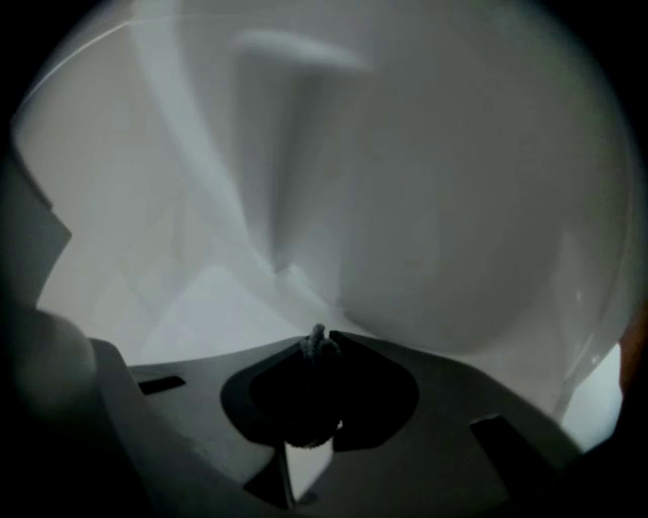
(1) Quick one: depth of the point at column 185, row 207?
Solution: Around 0.112 metres.
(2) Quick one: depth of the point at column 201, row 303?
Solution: Around 0.109 metres.
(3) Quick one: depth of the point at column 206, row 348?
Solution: Around 0.100 metres.
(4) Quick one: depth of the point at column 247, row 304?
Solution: Around 0.121 metres.
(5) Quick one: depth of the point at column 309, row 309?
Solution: Around 0.137 metres.
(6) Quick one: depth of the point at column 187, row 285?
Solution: Around 0.107 metres.
